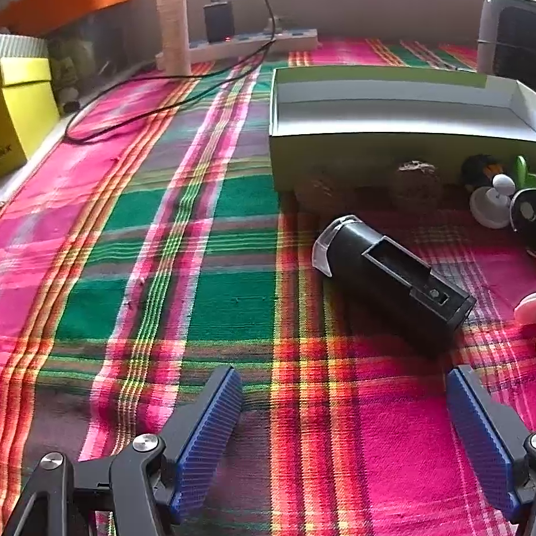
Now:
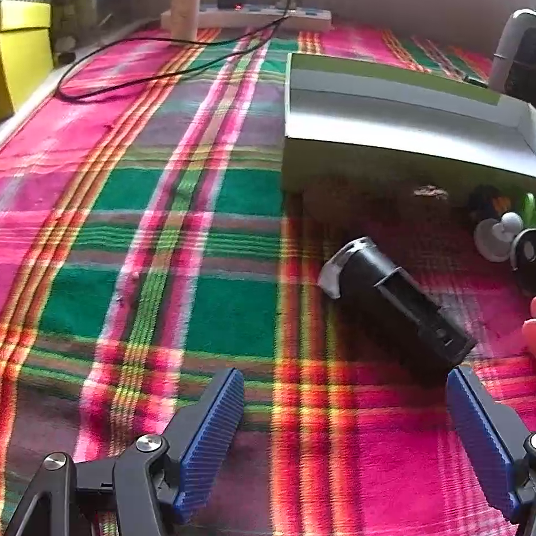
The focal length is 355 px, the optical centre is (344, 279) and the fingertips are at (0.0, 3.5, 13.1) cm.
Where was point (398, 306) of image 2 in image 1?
[388, 271]
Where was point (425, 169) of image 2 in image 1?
[412, 151]
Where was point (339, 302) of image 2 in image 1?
[333, 279]
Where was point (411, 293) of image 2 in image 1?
[402, 259]
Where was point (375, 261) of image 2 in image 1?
[361, 233]
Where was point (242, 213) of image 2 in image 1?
[240, 215]
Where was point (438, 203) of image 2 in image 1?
[427, 179]
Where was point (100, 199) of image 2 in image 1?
[110, 221]
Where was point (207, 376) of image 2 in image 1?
[207, 362]
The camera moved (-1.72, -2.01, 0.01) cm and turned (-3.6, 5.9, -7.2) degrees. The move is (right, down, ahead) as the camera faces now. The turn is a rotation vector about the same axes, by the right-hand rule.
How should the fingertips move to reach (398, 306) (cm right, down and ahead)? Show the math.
Match in image 1: (388, 271)
Lens distortion: small
With the camera's turn undone = (388, 271) rotated by (3.6, -5.9, 7.2) degrees = (353, 252)
Disparity in y = 252 - 306 = -54 px
Pixels from centre = 252 - 279 = -27 px
Depth = (focal length * move down - pixels from centre * move ahead) / disparity = (355 * (-2.01) - (-27) * 0.01) / (-54) = (-713.55 - (-0.27)) / (-54) = -713.28 / (-54) = 13.2 cm
Right of the camera = (x - centre x) * depth / focal length = (398 - 344) * 13.2 / 355 = 2.0 cm
Down from the camera = (y - centre y) * depth / focal length = (306 - 279) * 13.2 / 355 = 1.0 cm
From the fingertips = (right, down, depth) - fingertips = (2.0, 1.0, 13.2) - (0.0, 3.5, 13.1) = (2.0, -2.5, 0.1) cm
If I closed now, would that point be between the fingertips? no
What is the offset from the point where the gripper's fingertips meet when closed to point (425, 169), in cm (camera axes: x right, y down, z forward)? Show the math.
Match in image 1: (412, 151)
Lens distortion: too large to triangulate
Estimated depth: about 18.8 cm
Right of the camera: about 4.5 cm
Down from the camera: about -6.1 cm
From the fingertips = (right, down, depth) - fingertips = (4.5, -6.1, 18.8) - (0.0, 3.5, 13.1) = (4.5, -9.6, 5.7) cm
If I closed now, would that point be between the fingertips? no
